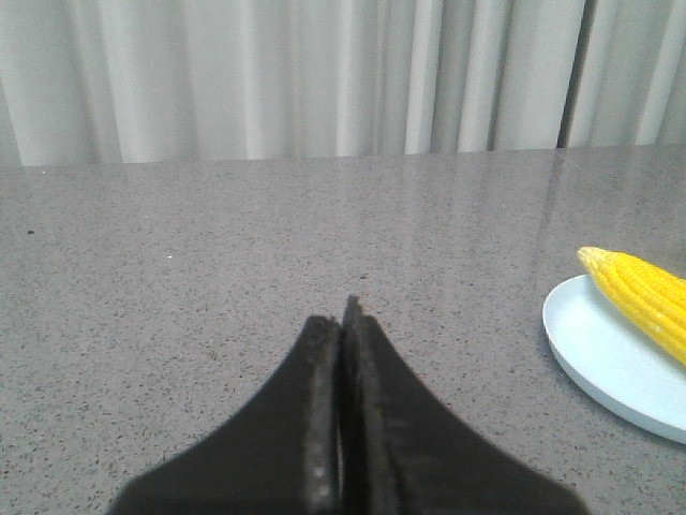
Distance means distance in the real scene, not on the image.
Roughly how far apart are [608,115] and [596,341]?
56.6 cm

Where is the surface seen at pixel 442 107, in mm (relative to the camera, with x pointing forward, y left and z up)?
(797, -149, 190)

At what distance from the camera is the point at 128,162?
2.472ft

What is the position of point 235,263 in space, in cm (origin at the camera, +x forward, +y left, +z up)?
(50.5, 10.4, -2.9)

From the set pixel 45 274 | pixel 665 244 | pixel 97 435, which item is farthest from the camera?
pixel 665 244

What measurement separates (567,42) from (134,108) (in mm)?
616

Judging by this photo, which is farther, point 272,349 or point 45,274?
point 45,274

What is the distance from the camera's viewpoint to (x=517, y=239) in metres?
0.554

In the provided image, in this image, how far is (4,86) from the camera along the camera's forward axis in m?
0.681

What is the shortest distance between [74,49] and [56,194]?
19.8 centimetres

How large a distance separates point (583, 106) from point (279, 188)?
496 mm

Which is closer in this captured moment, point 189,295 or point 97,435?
point 97,435

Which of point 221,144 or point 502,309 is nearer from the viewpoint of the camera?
point 502,309

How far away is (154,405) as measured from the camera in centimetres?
34.4

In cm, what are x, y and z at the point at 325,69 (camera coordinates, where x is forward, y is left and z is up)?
(74.3, 2.6, 23.2)

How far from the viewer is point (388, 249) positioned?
53.3cm

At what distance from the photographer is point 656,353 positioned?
0.389m

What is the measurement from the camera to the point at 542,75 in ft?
2.591

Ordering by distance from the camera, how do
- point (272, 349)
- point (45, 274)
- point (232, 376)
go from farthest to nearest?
1. point (45, 274)
2. point (272, 349)
3. point (232, 376)

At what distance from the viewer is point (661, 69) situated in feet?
2.628

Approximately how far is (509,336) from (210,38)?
0.544 m

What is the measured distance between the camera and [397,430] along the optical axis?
0.240ft

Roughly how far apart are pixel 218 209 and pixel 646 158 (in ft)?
2.058
